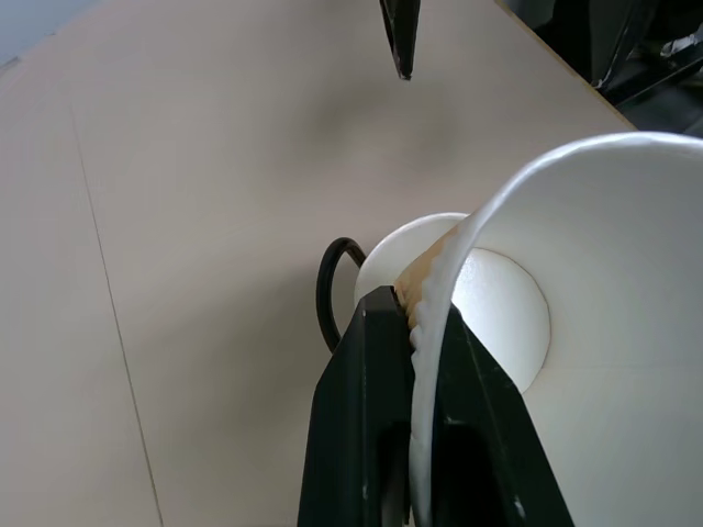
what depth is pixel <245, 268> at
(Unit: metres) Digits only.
0.31
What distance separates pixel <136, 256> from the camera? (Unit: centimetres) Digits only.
35
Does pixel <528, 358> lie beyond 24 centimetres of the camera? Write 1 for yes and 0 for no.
0
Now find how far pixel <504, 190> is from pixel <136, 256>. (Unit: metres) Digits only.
0.35
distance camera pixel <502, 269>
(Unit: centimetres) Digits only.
14
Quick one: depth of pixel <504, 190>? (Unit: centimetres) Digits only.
6
